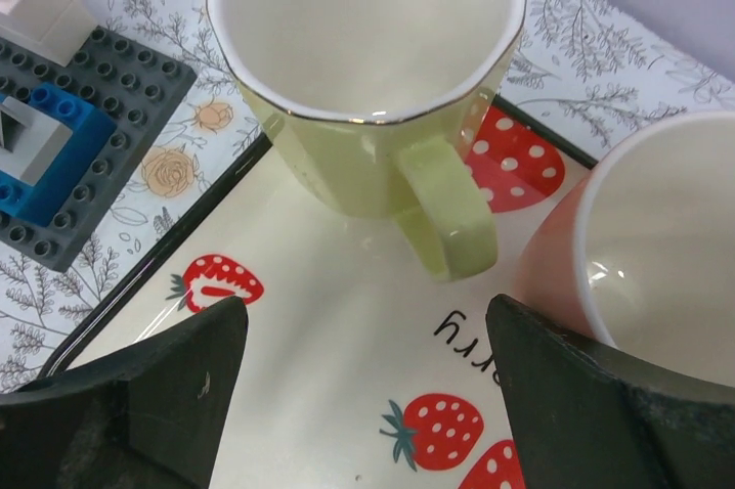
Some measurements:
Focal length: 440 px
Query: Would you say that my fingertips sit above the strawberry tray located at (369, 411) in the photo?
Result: yes
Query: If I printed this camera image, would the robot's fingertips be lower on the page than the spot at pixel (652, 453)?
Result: no
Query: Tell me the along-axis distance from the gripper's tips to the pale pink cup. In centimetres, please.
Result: about 2.6 centimeters
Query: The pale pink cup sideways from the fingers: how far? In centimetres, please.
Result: 11.8 centimeters to the right
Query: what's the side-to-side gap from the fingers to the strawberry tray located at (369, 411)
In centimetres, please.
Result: 0.1 centimeters to the right
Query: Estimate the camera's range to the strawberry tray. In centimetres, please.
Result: about 19.7 centimeters
